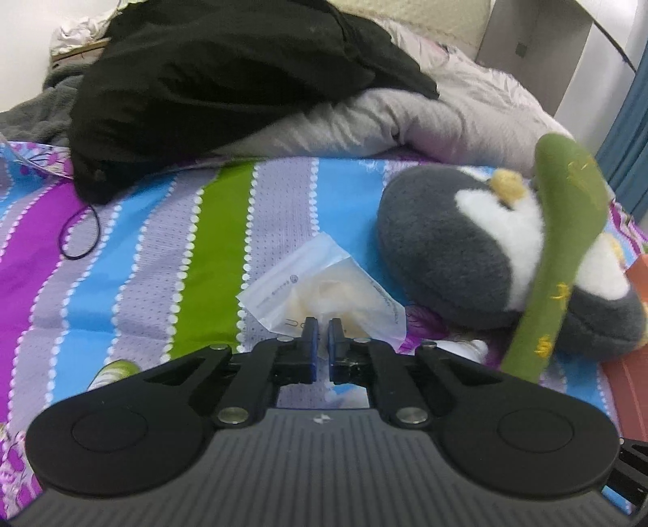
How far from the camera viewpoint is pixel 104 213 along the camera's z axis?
9.69 inches

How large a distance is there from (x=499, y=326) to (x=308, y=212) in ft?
0.647

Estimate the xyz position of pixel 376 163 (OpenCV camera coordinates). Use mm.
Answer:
(62, -106, 339)

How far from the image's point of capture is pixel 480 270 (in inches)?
6.98

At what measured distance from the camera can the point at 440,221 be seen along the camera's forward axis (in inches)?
7.67

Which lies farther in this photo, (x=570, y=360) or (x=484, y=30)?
(x=484, y=30)

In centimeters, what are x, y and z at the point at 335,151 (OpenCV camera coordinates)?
(1.4, -11.8, 33.2)

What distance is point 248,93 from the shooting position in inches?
10.15

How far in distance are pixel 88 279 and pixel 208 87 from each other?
0.650ft

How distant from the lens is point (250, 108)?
0.270m

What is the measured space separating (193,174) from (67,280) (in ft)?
0.548

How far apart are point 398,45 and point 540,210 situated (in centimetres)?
68.1

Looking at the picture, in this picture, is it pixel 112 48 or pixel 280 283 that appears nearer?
pixel 280 283

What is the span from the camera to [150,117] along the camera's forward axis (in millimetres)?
225

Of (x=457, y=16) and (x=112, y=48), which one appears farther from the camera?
(x=457, y=16)

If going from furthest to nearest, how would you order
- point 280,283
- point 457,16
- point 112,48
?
point 457,16, point 112,48, point 280,283

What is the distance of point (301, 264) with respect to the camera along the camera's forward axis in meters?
0.184

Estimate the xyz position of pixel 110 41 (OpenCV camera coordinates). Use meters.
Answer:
(-0.310, -0.311, 0.273)

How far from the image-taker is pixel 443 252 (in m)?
0.190

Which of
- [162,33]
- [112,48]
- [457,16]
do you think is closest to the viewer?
[162,33]

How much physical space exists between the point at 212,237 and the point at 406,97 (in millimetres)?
286

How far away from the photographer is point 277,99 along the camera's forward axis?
0.281 meters

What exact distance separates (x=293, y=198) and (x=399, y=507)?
0.276 metres
